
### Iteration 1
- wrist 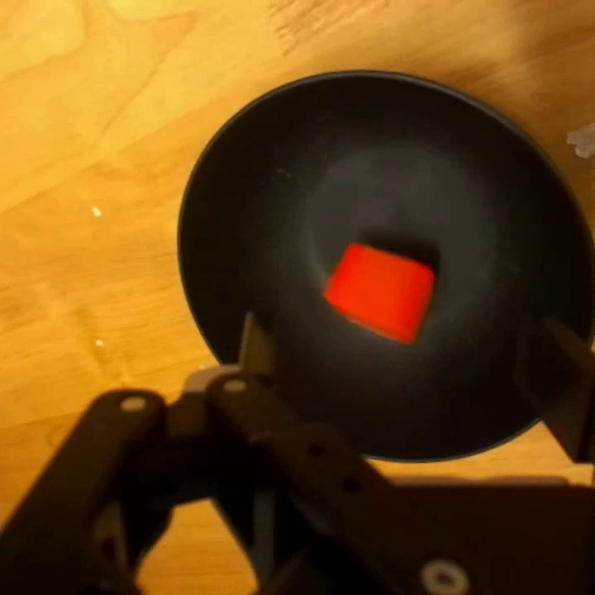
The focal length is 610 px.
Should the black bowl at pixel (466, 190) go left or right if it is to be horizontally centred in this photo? Left.
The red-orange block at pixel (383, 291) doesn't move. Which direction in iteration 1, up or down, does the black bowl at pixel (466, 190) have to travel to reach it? Down.

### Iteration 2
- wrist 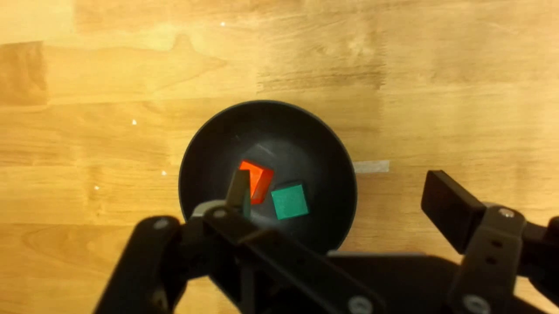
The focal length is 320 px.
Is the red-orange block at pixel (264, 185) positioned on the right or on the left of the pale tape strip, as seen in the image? Left.
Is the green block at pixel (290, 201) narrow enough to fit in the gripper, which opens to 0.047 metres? Yes.
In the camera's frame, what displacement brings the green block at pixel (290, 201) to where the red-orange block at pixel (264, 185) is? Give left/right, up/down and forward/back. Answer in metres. Left: 0.027 metres / up: 0.016 metres / forward: 0.012 metres.
